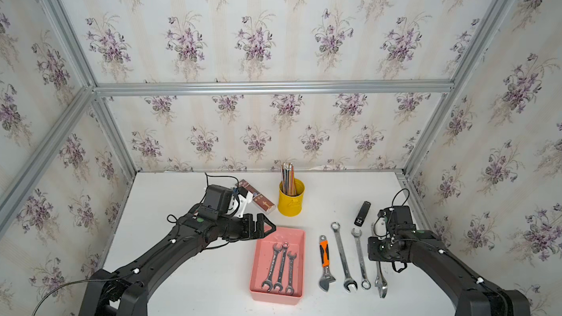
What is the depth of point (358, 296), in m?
0.905
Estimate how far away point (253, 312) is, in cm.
86.4
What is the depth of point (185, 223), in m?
0.620
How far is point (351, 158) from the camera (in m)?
1.240
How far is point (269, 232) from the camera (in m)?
0.774
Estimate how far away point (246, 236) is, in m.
0.741
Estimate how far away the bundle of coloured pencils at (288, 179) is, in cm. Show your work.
Physical span ≈ 11.7 cm
Opposite edges: (288, 163), (288, 195)
Apparent span = 195 - 163 = 32 px
Focal length ≈ 290 px
Depth = focal length * physical span / apparent span = 290 * 11.7 / 32 = 106.0 cm
